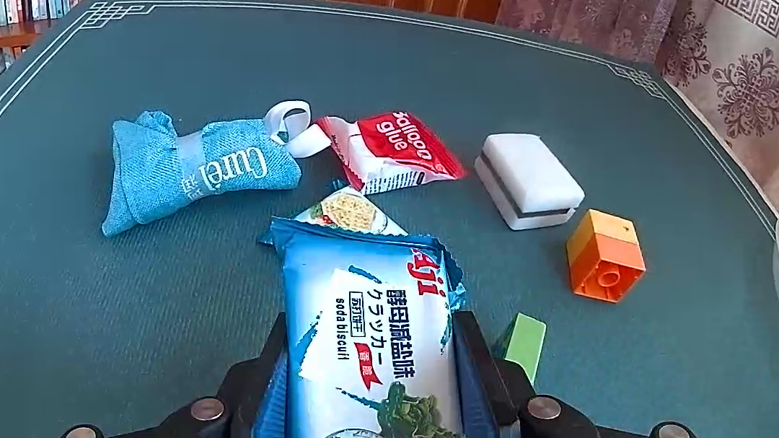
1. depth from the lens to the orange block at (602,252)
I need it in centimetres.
Approximately 21.0 centimetres.
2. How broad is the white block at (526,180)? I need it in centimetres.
Approximately 6.9 centimetres.
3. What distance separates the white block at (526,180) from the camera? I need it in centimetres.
24.5 centimetres.
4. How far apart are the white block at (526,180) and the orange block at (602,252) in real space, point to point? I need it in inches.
Around 2.4 inches, point to point.
